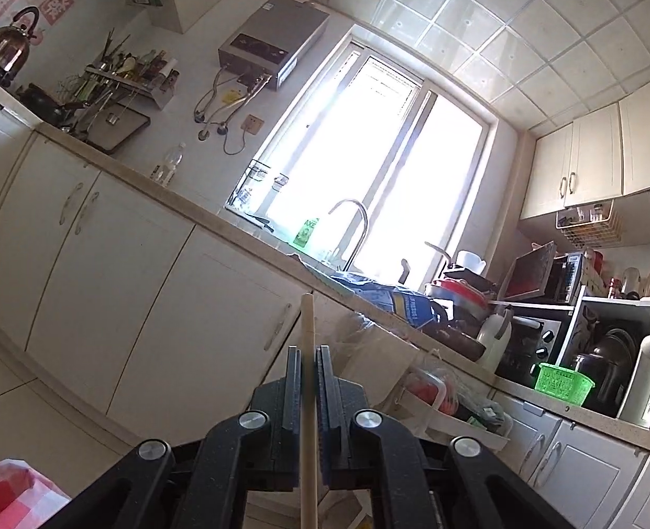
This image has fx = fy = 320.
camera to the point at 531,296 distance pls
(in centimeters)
119.6 centimeters.
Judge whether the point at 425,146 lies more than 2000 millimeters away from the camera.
No.
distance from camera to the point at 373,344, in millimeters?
756 millimeters.
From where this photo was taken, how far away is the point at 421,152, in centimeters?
170.4 centimeters.
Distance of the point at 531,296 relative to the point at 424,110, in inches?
48.0 inches.
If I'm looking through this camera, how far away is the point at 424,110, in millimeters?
1731 millimeters.
